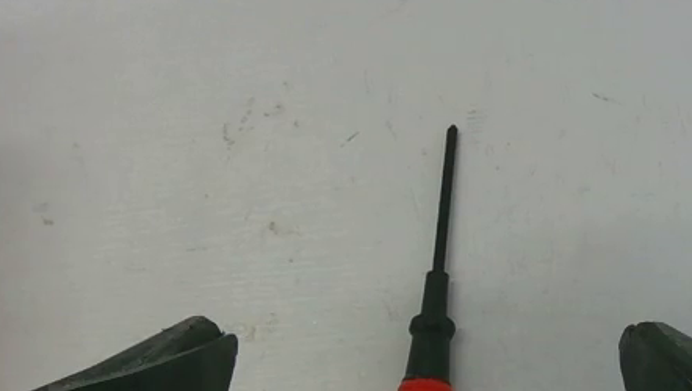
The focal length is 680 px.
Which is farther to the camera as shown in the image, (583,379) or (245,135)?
(245,135)

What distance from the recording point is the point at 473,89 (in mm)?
291

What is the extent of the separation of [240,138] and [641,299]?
0.174 m

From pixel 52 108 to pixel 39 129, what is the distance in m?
0.011

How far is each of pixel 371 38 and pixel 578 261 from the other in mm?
139

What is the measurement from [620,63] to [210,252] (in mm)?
189

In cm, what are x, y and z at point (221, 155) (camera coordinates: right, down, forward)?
(-5.0, -1.6, 29.4)

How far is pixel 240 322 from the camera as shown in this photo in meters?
0.254

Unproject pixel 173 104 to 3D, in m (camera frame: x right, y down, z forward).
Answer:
(-0.073, -0.039, 0.311)

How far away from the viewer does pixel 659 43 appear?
11.37 inches

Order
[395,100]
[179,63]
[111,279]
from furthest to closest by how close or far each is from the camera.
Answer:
[179,63], [395,100], [111,279]

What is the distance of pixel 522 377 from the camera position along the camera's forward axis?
22.6cm

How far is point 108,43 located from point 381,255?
17.1 centimetres

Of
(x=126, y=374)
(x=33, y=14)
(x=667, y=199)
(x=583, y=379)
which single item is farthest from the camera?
(x=33, y=14)

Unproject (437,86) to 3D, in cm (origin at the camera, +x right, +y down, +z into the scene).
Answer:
(4.0, -4.6, 29.5)

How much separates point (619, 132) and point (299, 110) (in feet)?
0.440

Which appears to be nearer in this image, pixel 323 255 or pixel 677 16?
pixel 323 255

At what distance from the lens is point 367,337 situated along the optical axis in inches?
9.58

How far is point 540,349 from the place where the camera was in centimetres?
23.0

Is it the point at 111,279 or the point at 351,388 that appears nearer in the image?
the point at 351,388

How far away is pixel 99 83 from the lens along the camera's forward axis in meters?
0.324

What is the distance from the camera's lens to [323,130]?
0.958 feet

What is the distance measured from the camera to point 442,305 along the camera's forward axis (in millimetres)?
237
